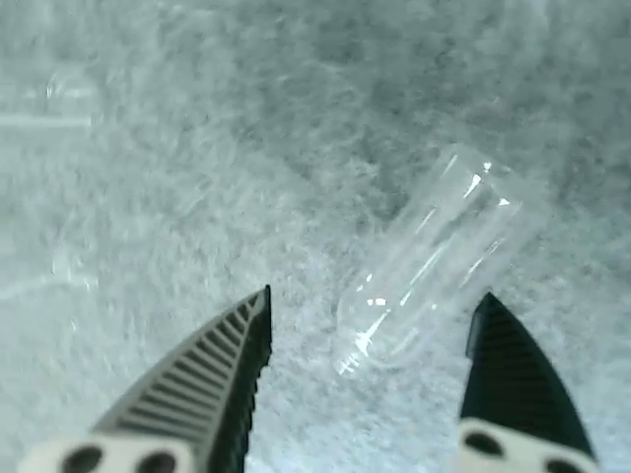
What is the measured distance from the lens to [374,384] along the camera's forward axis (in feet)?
0.689

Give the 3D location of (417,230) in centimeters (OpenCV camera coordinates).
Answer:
(4.5, -0.1, 17.9)

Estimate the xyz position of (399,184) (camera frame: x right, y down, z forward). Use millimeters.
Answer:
(37, -19, 175)

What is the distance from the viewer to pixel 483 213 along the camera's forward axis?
0.172 metres

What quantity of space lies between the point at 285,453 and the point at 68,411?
0.440ft

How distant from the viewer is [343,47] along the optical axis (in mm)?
162

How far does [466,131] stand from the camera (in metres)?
0.163

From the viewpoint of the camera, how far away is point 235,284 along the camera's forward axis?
0.207 meters

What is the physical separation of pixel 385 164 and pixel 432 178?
1.8 centimetres

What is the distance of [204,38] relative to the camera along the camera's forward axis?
17.2 centimetres

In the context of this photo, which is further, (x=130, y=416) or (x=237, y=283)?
(x=237, y=283)

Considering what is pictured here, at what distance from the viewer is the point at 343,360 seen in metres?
0.209

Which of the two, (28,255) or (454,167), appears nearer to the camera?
(454,167)

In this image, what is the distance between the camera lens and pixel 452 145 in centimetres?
16.6

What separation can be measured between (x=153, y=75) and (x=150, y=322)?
120 mm

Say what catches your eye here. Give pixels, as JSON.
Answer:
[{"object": "clear bottle", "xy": [424, 262]}]

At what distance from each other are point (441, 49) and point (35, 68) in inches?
6.60

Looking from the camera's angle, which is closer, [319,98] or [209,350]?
[209,350]
